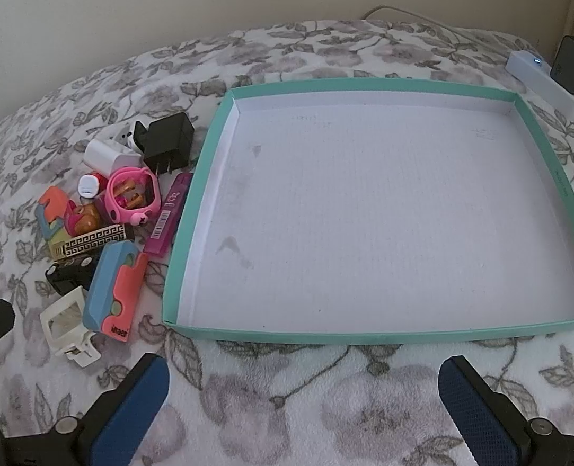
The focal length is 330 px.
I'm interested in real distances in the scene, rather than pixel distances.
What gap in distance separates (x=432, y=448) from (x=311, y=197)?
19.3 cm

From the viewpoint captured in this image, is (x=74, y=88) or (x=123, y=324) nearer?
(x=123, y=324)

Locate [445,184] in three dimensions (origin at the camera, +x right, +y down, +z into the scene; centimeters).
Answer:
(12.4, -4.1, 23.5)

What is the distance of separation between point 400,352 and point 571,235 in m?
0.17

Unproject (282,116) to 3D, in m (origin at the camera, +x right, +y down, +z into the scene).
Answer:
(-0.005, -0.114, 0.306)

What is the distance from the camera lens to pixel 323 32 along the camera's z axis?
0.41 m

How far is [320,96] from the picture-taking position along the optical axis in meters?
0.30

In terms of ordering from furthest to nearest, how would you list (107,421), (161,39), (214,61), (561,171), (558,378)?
(161,39), (214,61), (561,171), (558,378), (107,421)

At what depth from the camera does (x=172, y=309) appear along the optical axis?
0.627ft

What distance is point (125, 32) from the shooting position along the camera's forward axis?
488mm

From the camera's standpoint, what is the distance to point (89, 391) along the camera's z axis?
0.19 metres

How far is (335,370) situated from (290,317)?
0.145 feet

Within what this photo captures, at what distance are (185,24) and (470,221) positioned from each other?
0.56 m

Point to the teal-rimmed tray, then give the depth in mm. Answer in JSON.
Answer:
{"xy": [195, 216], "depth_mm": 232}

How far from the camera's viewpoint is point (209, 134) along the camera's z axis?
0.877ft

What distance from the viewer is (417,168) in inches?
9.73

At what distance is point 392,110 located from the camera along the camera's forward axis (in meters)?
0.29

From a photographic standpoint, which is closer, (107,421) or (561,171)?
(107,421)
